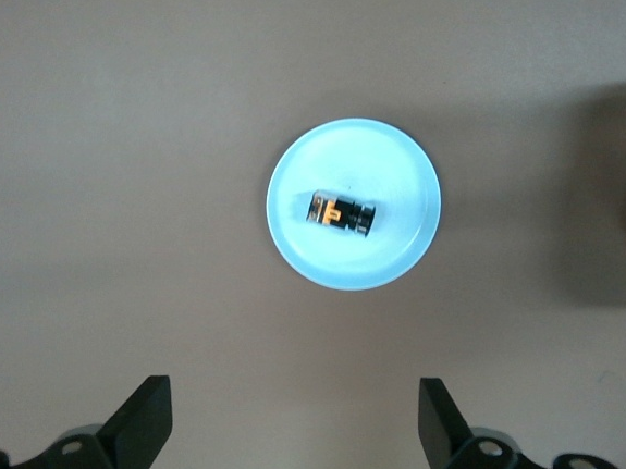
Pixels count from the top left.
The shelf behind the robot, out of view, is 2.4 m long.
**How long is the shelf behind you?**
The shelf behind me is 2.4 m long.

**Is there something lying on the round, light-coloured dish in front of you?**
Yes, there is.

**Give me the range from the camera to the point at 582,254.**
47.8cm.

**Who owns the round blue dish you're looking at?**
I can't tell who owns it from a photo.

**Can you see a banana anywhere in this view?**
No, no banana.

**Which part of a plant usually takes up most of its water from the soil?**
The roots

